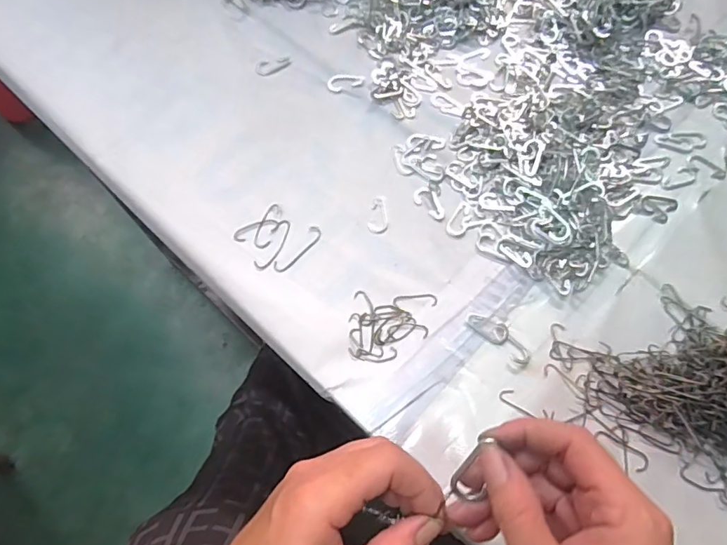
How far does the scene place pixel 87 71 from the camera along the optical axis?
0.547 m

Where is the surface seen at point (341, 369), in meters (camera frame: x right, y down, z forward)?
(-0.018, 0.078, 0.400)

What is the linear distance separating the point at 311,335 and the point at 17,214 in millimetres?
1467

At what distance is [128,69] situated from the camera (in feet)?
1.822

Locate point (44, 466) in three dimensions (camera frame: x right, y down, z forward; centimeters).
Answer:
(-74.2, 45.3, 115.9)

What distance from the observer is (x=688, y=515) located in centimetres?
35.4

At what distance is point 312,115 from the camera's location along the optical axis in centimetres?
50.7

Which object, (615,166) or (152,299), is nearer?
(615,166)

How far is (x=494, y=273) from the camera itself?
43.0cm

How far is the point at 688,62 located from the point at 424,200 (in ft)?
1.097

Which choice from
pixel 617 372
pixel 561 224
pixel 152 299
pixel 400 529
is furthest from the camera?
pixel 152 299

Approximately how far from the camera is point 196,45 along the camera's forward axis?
56.4cm

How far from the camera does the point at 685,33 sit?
0.542m

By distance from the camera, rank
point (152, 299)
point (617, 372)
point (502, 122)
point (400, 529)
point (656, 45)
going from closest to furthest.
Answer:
point (400, 529) → point (617, 372) → point (502, 122) → point (656, 45) → point (152, 299)

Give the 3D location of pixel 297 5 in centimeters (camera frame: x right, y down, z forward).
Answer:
(-7.5, -30.6, 57.7)

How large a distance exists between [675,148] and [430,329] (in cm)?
31.1

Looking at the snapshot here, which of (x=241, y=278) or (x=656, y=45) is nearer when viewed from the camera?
(x=241, y=278)

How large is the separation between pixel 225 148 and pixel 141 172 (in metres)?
0.084

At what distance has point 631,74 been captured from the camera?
0.512m

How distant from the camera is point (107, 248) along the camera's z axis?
4.388ft

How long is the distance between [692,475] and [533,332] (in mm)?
153

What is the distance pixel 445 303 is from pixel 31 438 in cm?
119.2

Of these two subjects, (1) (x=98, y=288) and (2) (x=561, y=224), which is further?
(1) (x=98, y=288)
